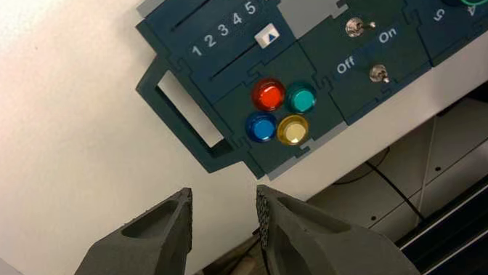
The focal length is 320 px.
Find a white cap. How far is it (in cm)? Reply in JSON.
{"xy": [268, 36], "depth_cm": 27.4}
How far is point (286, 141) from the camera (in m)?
0.325
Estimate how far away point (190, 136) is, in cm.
31.8
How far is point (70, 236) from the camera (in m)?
0.455
